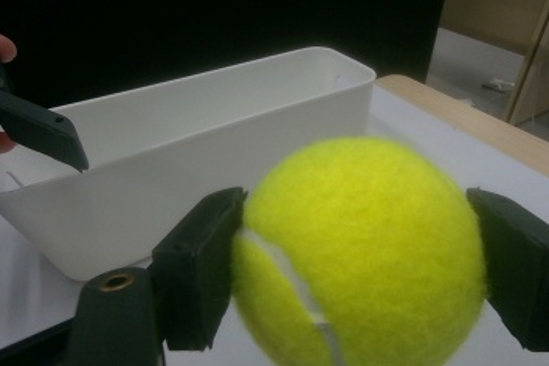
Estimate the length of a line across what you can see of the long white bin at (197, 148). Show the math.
Real span ≈ 28.5 cm
Edges: (18, 230), (333, 49)
Span in pixels = √((333 − 18)² + (230 − 49)²) = 363 px
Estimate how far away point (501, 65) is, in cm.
226.4
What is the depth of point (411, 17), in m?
1.216
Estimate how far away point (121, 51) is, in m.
0.889
